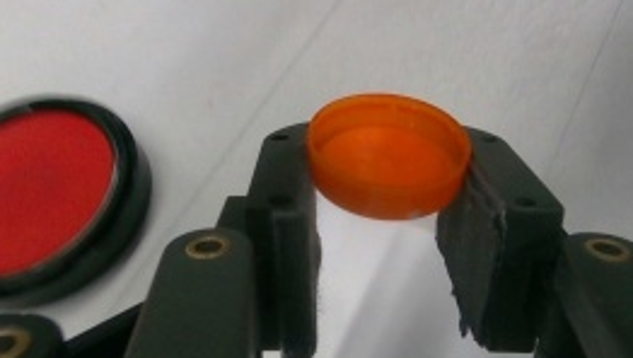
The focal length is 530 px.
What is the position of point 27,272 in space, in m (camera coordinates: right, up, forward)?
(-0.078, -0.025, 0.144)

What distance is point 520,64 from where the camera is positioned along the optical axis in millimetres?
176

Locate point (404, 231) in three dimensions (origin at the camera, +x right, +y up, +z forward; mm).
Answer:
(25, -15, 149)

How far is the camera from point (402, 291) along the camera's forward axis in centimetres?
14.0

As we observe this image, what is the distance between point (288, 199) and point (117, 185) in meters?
0.094

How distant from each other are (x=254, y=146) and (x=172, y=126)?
3.1 cm

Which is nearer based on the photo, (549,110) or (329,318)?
(329,318)

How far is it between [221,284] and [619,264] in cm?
5.2

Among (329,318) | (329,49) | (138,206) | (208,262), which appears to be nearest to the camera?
(208,262)

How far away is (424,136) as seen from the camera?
0.086 meters

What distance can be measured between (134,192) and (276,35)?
80mm

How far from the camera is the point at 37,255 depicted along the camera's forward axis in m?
0.147

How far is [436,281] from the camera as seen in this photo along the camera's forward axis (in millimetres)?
140

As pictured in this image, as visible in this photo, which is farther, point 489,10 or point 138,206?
point 489,10

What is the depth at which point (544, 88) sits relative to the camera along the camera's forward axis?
0.170 meters

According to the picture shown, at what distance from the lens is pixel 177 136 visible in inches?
7.02

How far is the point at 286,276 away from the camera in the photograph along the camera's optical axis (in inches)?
3.04

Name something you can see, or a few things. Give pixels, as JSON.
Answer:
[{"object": "shallow orange cap", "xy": [390, 156]}]
